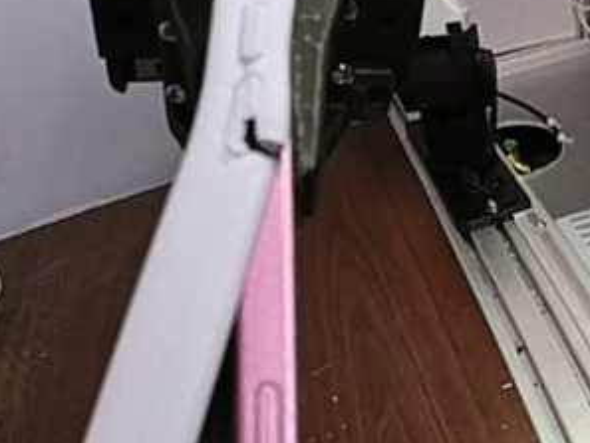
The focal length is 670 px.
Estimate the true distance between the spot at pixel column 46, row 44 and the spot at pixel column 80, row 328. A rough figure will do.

About 35 centimeters.

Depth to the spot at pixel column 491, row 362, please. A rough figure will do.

About 44 centimeters.

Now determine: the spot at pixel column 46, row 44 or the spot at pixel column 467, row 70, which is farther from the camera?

The spot at pixel column 46, row 44.

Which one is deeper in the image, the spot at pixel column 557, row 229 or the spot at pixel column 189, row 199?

The spot at pixel column 557, row 229.

